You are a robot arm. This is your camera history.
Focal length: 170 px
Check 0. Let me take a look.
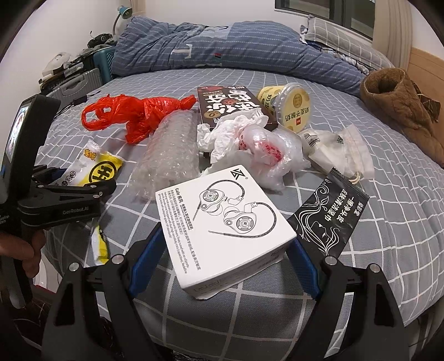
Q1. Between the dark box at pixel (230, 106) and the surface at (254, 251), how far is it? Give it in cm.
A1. 19.0 cm

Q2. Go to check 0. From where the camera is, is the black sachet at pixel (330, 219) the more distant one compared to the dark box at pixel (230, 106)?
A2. no

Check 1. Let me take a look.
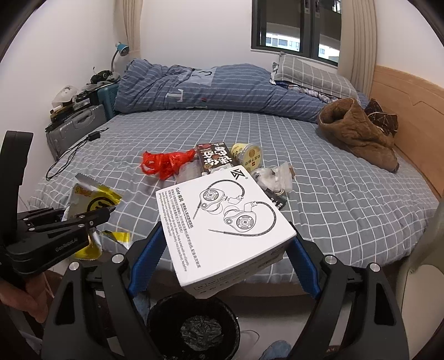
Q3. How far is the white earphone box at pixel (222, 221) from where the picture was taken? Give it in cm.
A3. 9.4 cm

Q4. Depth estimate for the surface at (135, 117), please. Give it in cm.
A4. 95.3 cm

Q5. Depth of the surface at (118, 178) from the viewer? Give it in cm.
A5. 43.9 cm

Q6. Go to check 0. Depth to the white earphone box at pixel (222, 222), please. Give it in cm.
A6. 9.5 cm

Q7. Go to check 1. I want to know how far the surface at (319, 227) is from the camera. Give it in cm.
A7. 33.5 cm

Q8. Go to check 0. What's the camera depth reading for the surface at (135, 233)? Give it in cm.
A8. 13.0 cm

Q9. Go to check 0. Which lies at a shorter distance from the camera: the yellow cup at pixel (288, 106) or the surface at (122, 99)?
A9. the surface at (122, 99)

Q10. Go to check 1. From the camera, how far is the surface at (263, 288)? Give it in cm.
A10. 36.9 cm

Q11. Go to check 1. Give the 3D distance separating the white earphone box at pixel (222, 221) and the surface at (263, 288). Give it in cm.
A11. 38.8 cm

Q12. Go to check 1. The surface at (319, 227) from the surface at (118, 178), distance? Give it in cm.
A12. 55.8 cm

